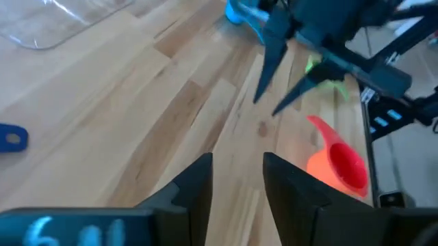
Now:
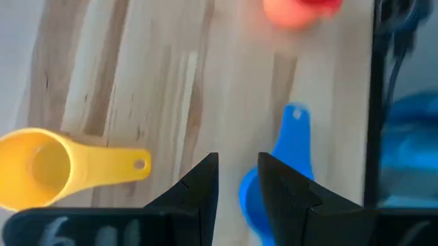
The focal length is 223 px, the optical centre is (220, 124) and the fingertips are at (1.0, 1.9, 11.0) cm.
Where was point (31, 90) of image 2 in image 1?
[124, 174]
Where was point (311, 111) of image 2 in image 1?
out of view
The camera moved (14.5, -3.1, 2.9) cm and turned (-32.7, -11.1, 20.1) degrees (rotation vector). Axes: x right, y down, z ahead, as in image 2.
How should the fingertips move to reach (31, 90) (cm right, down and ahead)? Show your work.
In image 1: (124, 174)
Lens distortion: small
Without the rotation = (124, 174) rotated by (32.7, 11.1, -20.1) degrees = (171, 68)
Parallax in x = 171 − 31 = 140 px
Pixels from centre = 171 − 220 = -49 px
Depth = (focal length × move right − pixels from centre × move ahead) / parallax = (223 × 14.5 − (-49) × 2.9) / 140 = (3233.5 − (-142.1)) / 140 = 3375.6 / 140 = 24.1 cm
Right of the camera ≈ -20.7 cm
Down from the camera ≈ -3.8 cm
From the fingertips = (right, down, depth) − fingertips = (-20.7, -3.8, 24.1) − (1.0, 1.9, 11.0) = (-21.7, -5.7, 13.1) cm
Would closing now pinch that exact spot? no
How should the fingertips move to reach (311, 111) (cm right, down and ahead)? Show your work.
In image 1: out of view, so can't triangulate
Estimated depth ≈ 27.8 cm
Right of the camera = (x − centre x) × depth / focal length = (311 − 220) × 27.8 / 223 = 11.3 cm
Down from the camera = (y − centre y) × depth / focal length = (111 − 124) × 27.8 / 223 = -1.6 cm
From the fingertips = (right, down, depth) − fingertips = (11.3, -1.6, 27.8) − (1.0, 1.9, 11.0) = (10.3, -3.5, 16.8) cm
Would closing now pinch that exact spot? no
